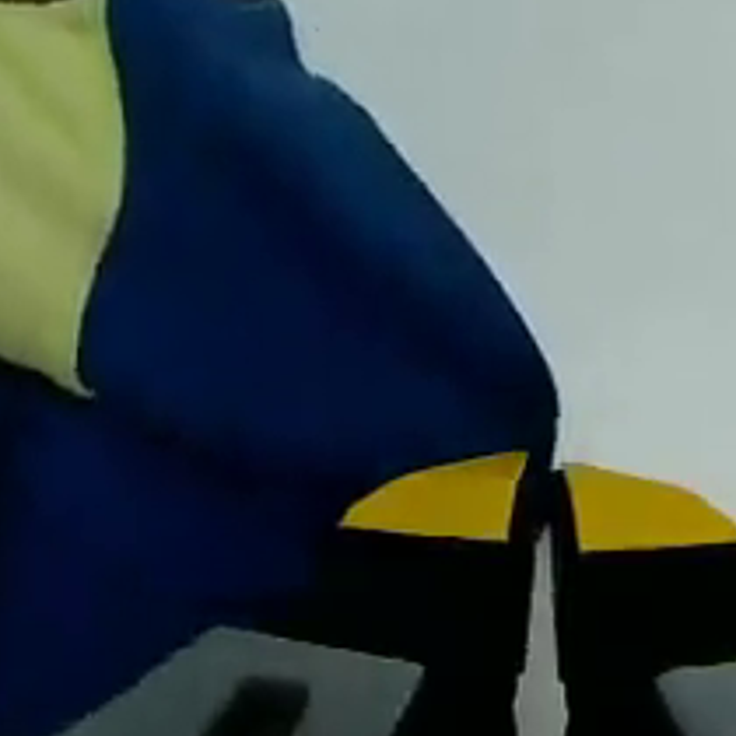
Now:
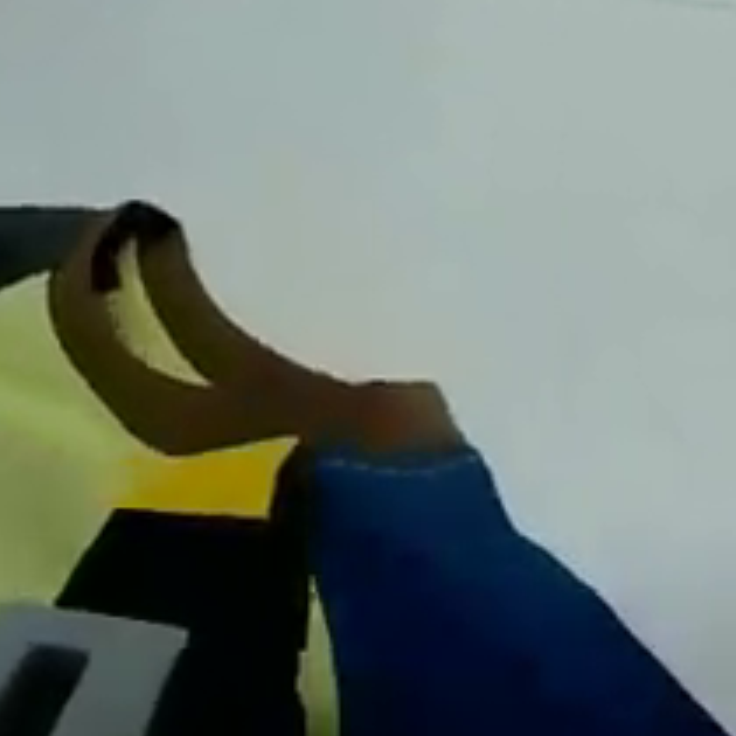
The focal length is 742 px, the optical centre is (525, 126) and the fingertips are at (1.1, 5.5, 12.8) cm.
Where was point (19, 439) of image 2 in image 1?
out of view
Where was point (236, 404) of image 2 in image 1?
out of view
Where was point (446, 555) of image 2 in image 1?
[241, 75]
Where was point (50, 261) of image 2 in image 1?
out of view
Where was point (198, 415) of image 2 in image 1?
out of view
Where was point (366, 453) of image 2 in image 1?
out of view
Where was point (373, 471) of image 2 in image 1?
out of view
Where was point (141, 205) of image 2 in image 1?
out of view
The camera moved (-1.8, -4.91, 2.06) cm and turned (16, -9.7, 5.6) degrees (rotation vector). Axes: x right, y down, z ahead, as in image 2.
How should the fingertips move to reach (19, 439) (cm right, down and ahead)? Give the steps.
Match in image 1: out of view, so can't triangulate
Depth ≈ 16.6 cm
Right of the camera ≈ -14.9 cm
Down from the camera ≈ 9.2 cm
Offset = (right, down, depth) − fingertips = (-14.9, 9.2, 16.6) − (1.1, 5.5, 12.8) = (-16.0, 3.7, 3.8) cm
Between the fingers? no
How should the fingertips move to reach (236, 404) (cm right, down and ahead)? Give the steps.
Match in image 1: out of view, so can't triangulate
Depth ≈ 16.4 cm
Right of the camera ≈ -7.1 cm
Down from the camera ≈ 6.9 cm
Offset = (right, down, depth) − fingertips = (-7.1, 6.9, 16.4) − (1.1, 5.5, 12.8) = (-8.2, 1.4, 3.6) cm
Between the fingers? no
